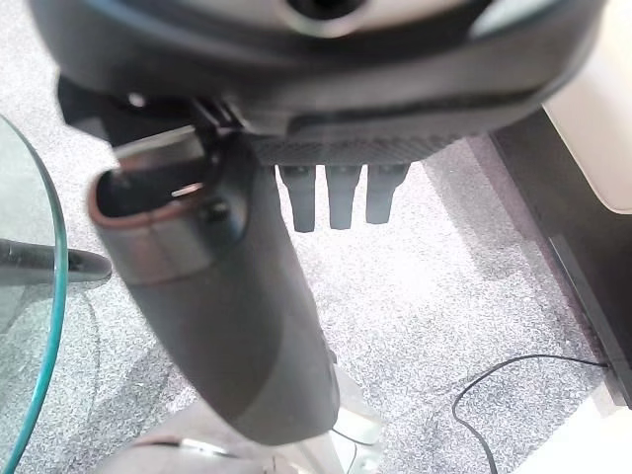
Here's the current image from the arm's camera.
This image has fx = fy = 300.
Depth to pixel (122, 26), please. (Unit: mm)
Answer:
41 millimeters
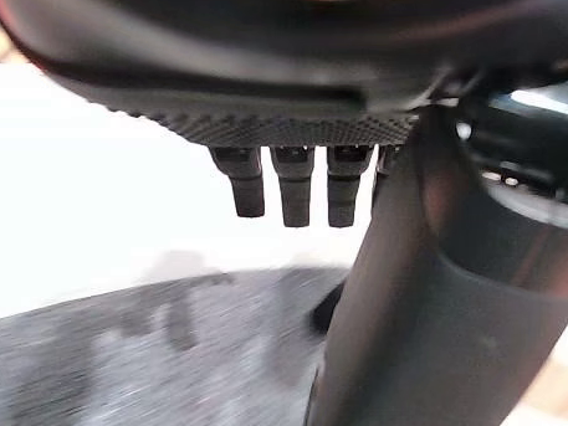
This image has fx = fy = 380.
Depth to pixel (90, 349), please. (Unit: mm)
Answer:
535 millimeters
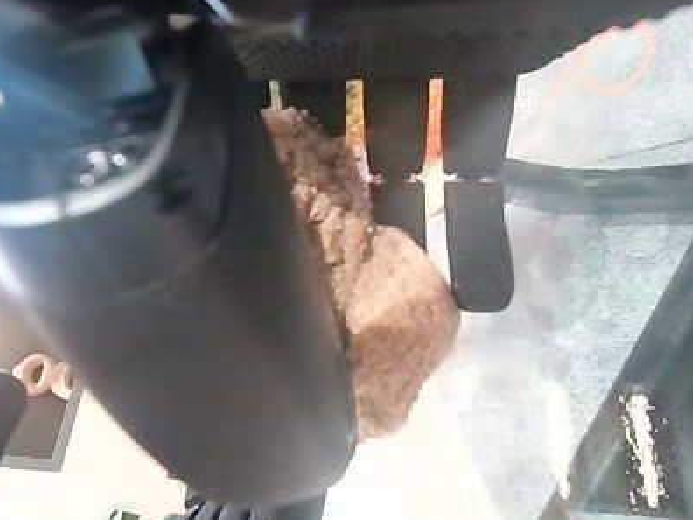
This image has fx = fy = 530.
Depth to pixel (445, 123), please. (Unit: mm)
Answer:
109 millimeters
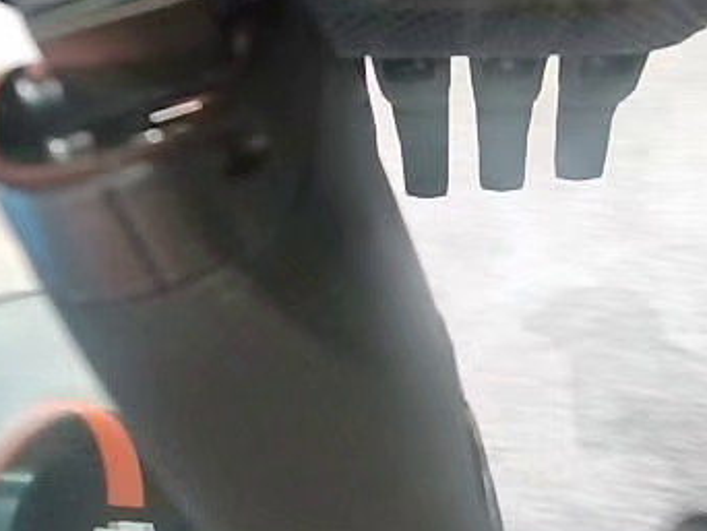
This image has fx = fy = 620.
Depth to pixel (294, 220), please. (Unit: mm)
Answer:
61 millimeters
